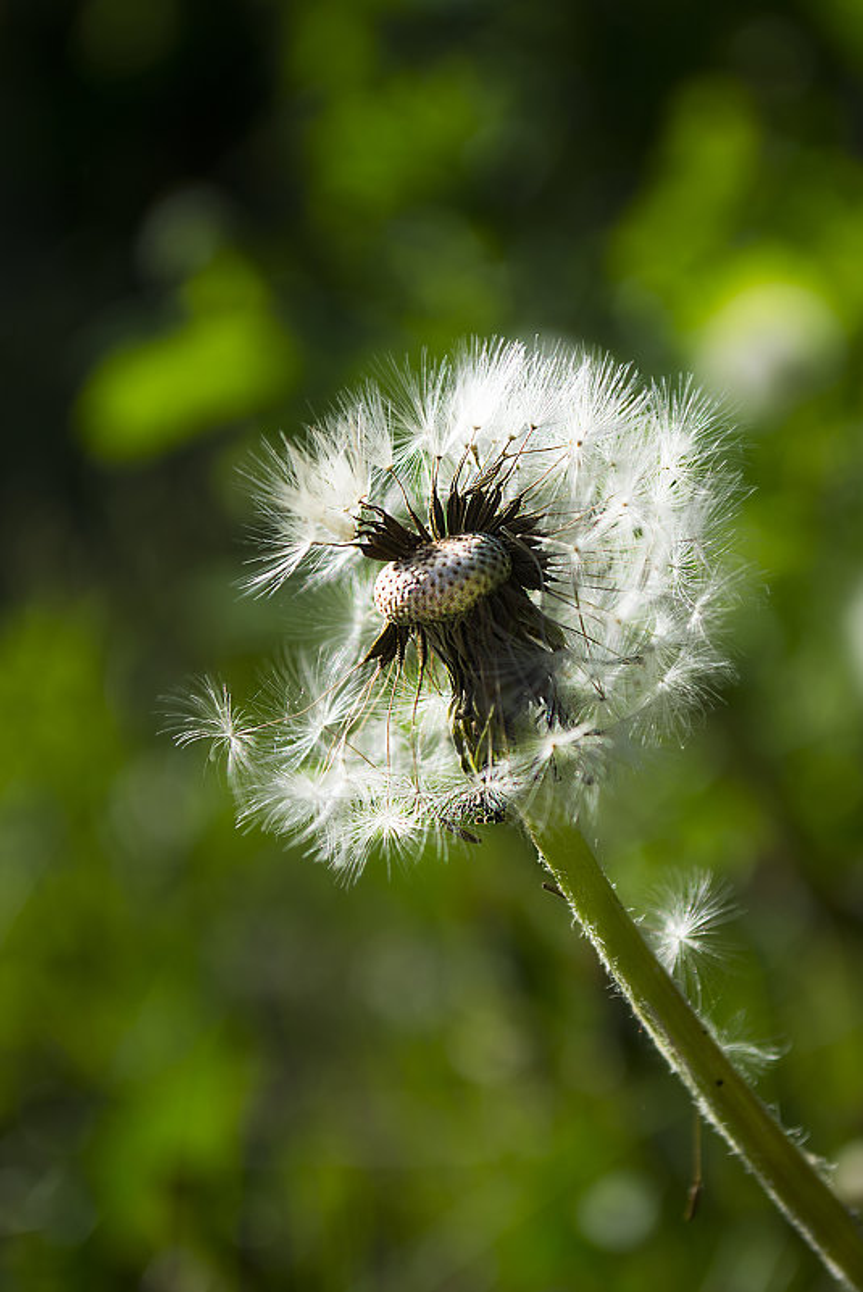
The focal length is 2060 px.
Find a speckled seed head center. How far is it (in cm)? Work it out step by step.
Location: (441, 579)
Opposite edges: (376, 605), (508, 554)
Apparent size = √((508 - 376)² + (605 - 554)²) = 142 px
Physical size ≈ 1.0 cm
Depth = focal length · physical size / apparent size = 2060 · 1.0 / 142 = 14.5 cm
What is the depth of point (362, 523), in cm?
15.8
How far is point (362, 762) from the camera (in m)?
0.160
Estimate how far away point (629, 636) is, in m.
0.155
